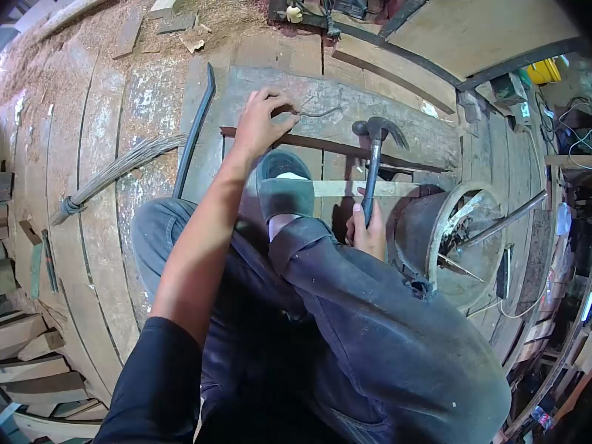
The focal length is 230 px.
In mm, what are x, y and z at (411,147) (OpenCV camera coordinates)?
(254, -164, 433)

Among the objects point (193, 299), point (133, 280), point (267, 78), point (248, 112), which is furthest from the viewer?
point (133, 280)

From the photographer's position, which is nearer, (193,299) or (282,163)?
(193,299)

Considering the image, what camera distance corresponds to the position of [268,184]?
1.414 ft

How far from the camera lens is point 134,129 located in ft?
1.334

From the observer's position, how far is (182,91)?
414 mm

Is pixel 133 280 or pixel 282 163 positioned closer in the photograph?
pixel 282 163

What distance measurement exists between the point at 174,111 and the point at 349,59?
43.2 centimetres

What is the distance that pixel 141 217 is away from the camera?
12.45 inches

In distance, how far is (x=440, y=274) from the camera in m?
0.502

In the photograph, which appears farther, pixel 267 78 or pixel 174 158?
pixel 174 158

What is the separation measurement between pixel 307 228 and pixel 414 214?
26.6 centimetres

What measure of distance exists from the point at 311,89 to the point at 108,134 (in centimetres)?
49.4

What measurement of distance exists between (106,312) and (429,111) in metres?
1.127

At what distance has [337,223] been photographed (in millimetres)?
515

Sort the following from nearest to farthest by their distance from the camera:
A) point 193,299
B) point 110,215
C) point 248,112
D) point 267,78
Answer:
point 193,299 < point 248,112 < point 267,78 < point 110,215

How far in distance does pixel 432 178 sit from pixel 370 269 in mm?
439

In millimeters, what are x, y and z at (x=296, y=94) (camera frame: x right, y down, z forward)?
(3, -242, 386)

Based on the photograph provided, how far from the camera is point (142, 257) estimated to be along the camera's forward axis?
312 millimetres

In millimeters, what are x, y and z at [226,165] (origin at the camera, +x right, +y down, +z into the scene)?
(-99, -82, 311)

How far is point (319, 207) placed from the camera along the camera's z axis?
51.3cm

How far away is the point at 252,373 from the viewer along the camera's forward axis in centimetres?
28.9

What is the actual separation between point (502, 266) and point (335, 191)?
0.790 metres
